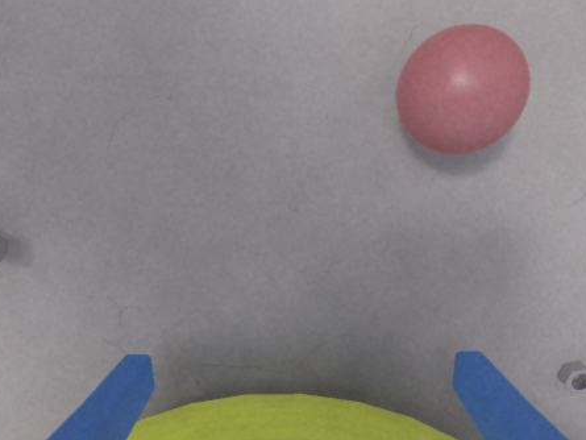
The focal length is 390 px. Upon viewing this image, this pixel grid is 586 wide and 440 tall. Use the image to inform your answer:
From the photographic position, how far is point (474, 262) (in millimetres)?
129

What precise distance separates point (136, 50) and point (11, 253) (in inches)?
3.11

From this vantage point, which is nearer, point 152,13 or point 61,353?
point 152,13

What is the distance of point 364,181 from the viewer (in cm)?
12.3

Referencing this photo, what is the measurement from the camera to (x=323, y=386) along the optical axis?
14.2cm

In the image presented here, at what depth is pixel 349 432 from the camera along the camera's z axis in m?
0.130

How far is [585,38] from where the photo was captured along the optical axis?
112 mm

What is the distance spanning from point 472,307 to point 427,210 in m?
0.039

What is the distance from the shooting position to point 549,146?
0.119 m

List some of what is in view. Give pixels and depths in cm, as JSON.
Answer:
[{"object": "nut", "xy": [578, 382], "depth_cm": 13.8}, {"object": "ball", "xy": [462, 88], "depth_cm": 8.7}]

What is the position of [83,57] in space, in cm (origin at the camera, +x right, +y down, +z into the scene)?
(-6.0, -4.7, 11.6)

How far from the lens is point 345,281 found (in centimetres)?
13.2

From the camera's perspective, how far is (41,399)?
0.480 feet

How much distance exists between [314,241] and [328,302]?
22 mm

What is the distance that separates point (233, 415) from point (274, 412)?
1.3 cm

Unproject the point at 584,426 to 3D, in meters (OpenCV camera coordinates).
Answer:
(0.109, 0.077, 0.145)
